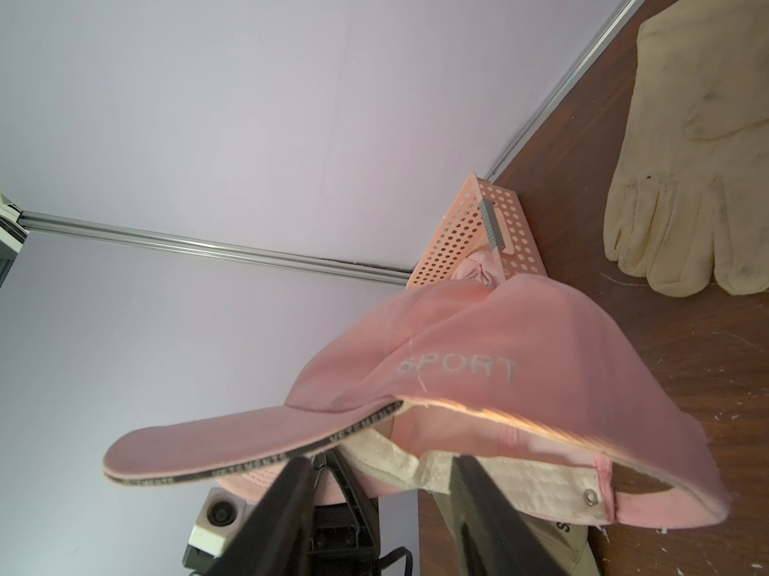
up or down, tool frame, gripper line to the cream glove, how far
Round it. Up by 10 cm.
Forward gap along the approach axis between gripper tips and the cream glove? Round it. 22 cm.
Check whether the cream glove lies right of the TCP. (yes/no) Yes.
